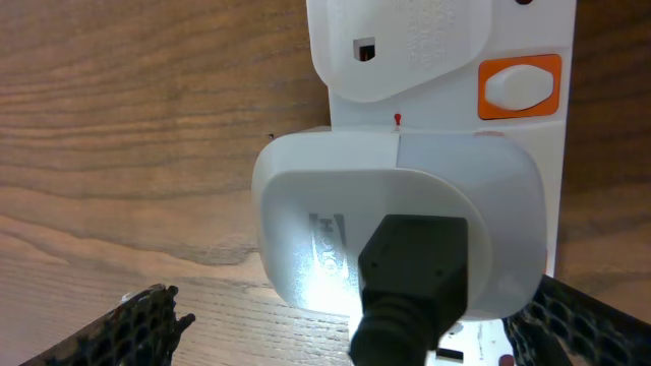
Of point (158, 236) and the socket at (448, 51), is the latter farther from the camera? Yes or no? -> no
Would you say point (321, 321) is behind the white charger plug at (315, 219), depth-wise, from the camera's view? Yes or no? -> yes
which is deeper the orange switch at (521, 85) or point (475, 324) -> point (475, 324)
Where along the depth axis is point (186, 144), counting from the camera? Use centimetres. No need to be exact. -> ~16 centimetres
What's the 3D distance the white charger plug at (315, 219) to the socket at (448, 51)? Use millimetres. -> ~55 millimetres
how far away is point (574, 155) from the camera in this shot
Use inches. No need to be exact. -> ~4 inches
